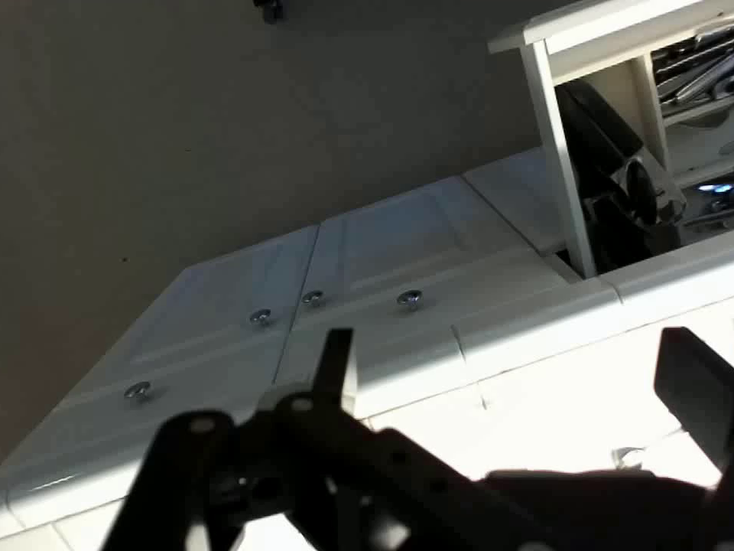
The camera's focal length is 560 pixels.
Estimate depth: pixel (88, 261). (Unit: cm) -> Approx. 154 centimeters.
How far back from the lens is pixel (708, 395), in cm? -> Approx. 13 centimeters.
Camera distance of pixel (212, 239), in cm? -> Approx. 150 centimeters.
